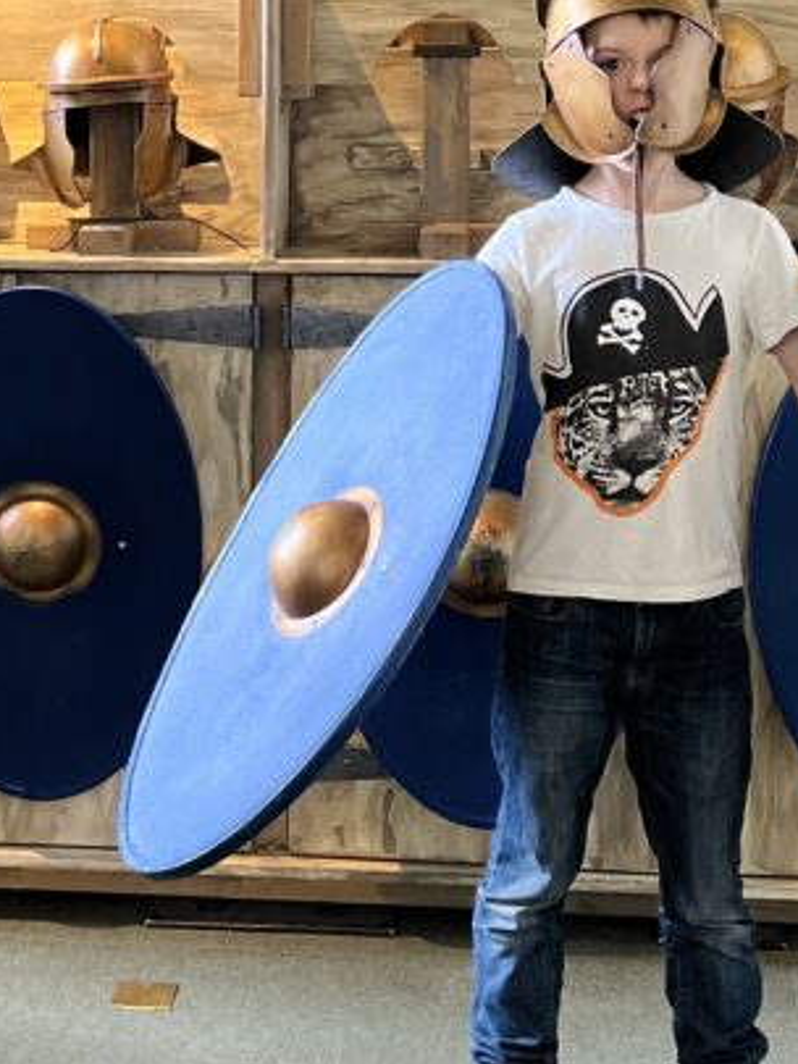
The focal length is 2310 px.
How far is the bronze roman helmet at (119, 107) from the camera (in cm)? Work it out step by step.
Opposite edges: (130, 17), (130, 219)
Real span ≈ 27.2 cm
Span in pixels = 219 - 17 = 202 px
Distance from the camera = focal length × real span / span in pixels = 2310 × 27.2 / 202 = 311.0 cm
